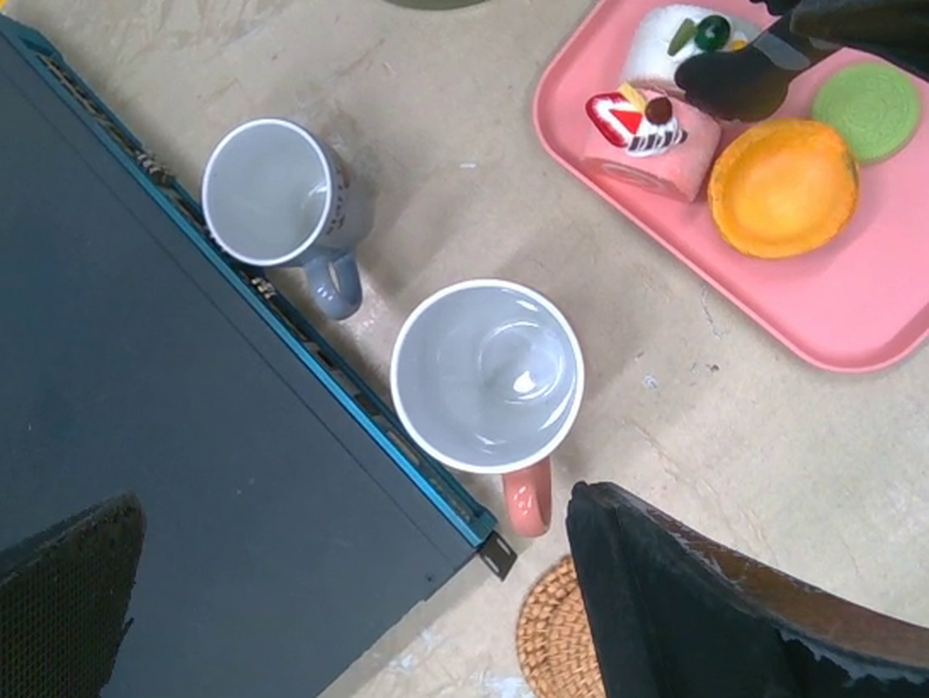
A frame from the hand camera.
[request] What forward distance along the tool axis separates the fingertips from the pink tray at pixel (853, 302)?
(A) 7.0 inches
(B) 11.5 inches
[reply] (A)
[request] What lateral correction lines the TCP up with the pink tray?
(A) left by 8.7 inches
(B) right by 8.7 inches
[reply] (B)
[request] How far ahead, along the approach direction, is the small grey mug from the gripper fingers?
(A) 2.9 inches
(B) 8.5 inches
(C) 14.7 inches
(D) 5.0 inches
[reply] (B)
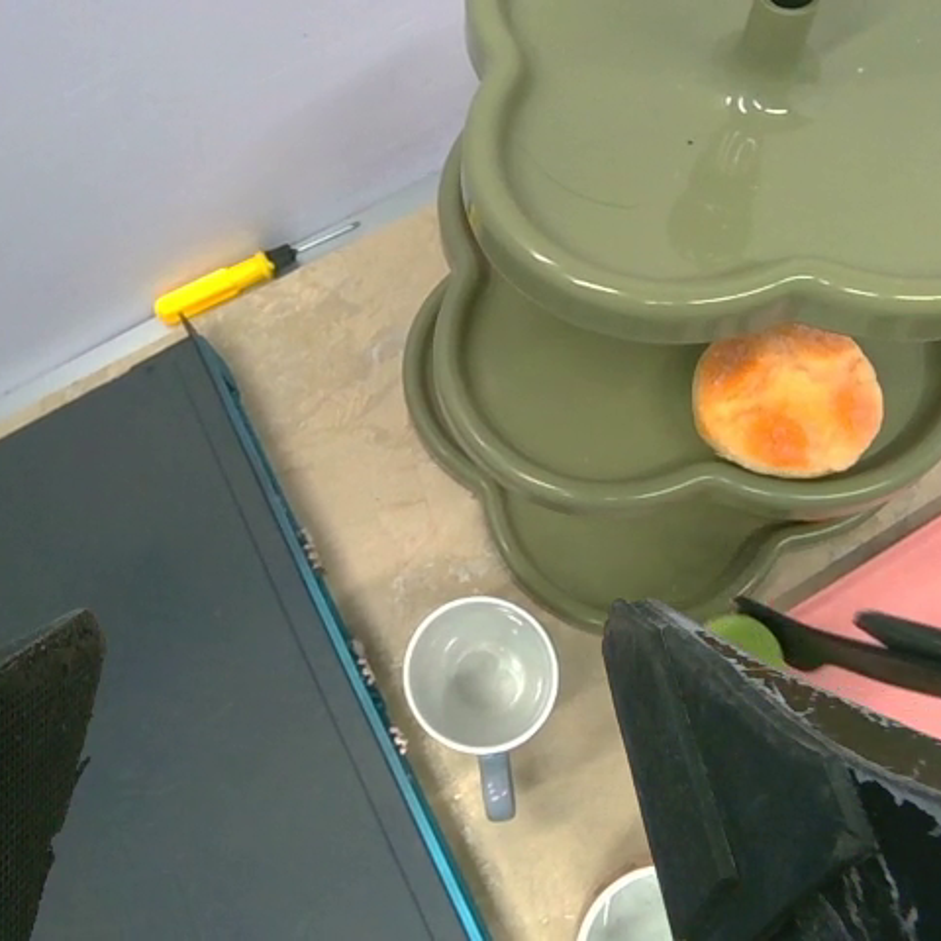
[request] What forward distance along the tool axis separates the fingertips from the top tier?
(A) 5.9 inches
(B) 3.0 inches
[reply] (A)
[request] What lateral correction lines the TCP up with the top tier?
(A) right by 5.2 inches
(B) left by 5.2 inches
[reply] (A)
[request] How far ahead, along the approach direction, is the bun-like sweet from the gripper fingers?
(A) 3.9 inches
(B) 5.8 inches
(C) 8.6 inches
(D) 12.7 inches
[reply] (B)
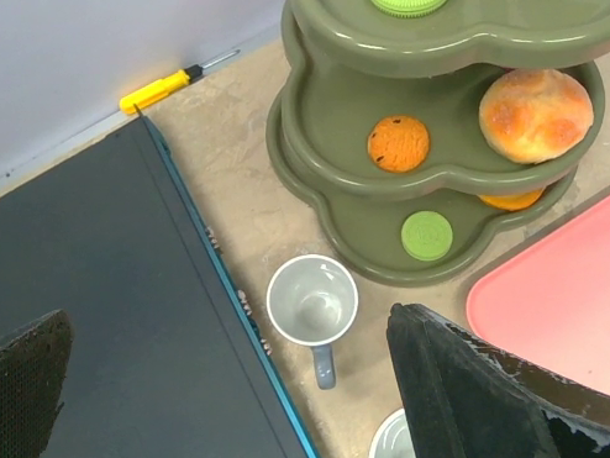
[request] What forward distance along the tool axis separates the fingertips from the orange round at pixel (398, 141)?
(A) 8.1 inches
(B) 12.5 inches
[reply] (A)
[request] What lateral correction lines the TCP up with the bun at pixel (536, 105)?
(A) left by 6.9 inches
(B) right by 6.9 inches
[reply] (B)
[request] How far ahead, along the approach direction, is the bun at pixel (536, 105) from the gripper fingers?
(A) 14.2 inches
(B) 4.1 inches
(C) 26.6 inches
(D) 7.6 inches
[reply] (D)
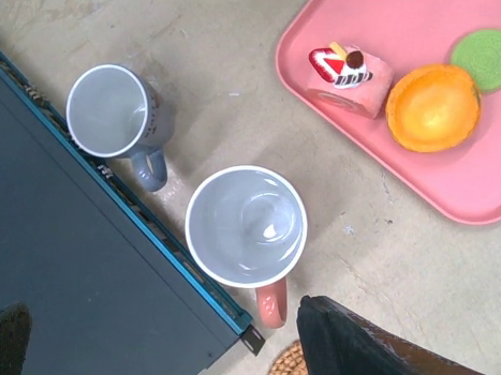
[request] What forward distance along the tool axis separates the fingertips from the pink tray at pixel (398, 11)?
(A) 19.0 inches
(B) 11.2 inches
[reply] (B)
[request] What lateral correction lines the TCP up with the pink tray?
(A) left by 6.5 inches
(B) right by 6.5 inches
[reply] (B)
[request] How far ahead, along the approach direction, is the small grey mug from the gripper fingers?
(A) 58.0 inches
(B) 8.7 inches
(C) 16.4 inches
(D) 30.8 inches
[reply] (B)
